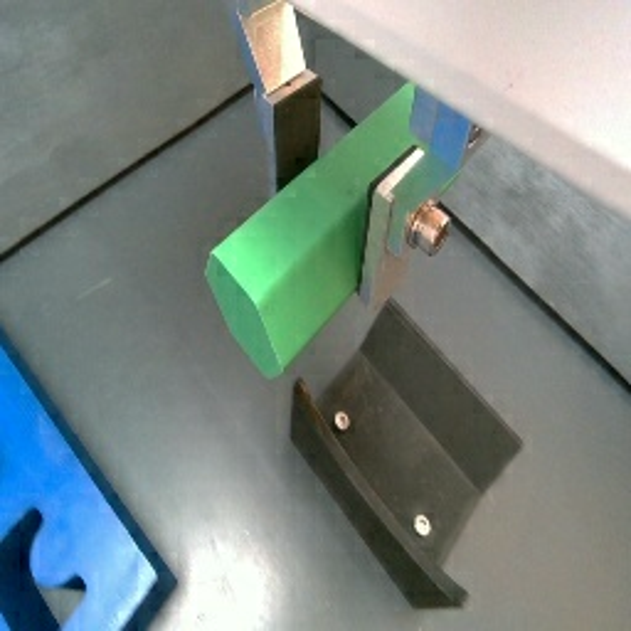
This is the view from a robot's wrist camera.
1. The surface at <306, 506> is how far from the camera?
approx. 0.269m
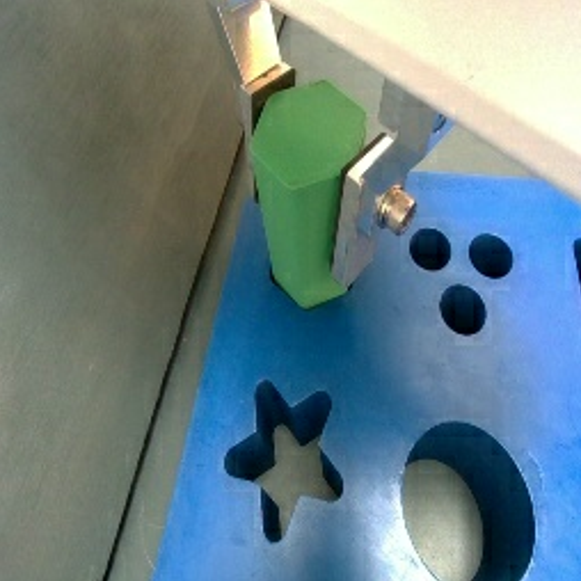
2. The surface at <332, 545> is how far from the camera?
approx. 0.125m
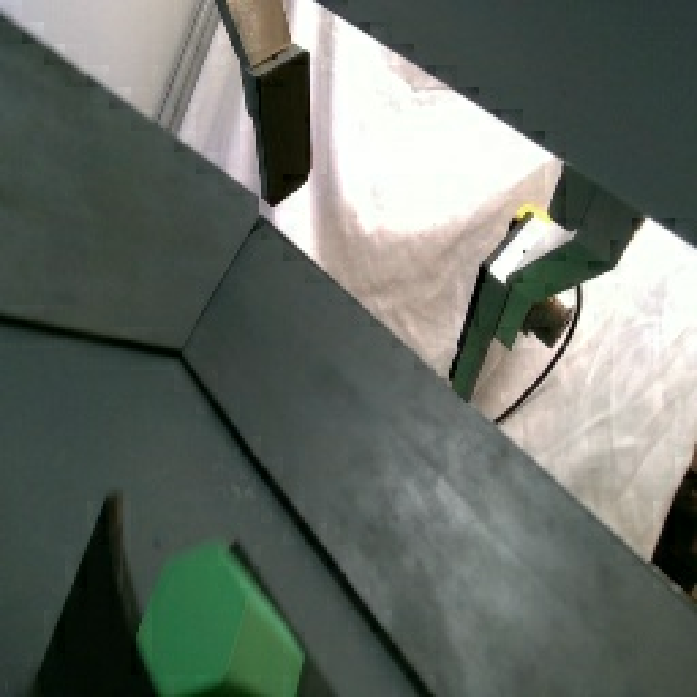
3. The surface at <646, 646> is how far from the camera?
approx. 0.337m
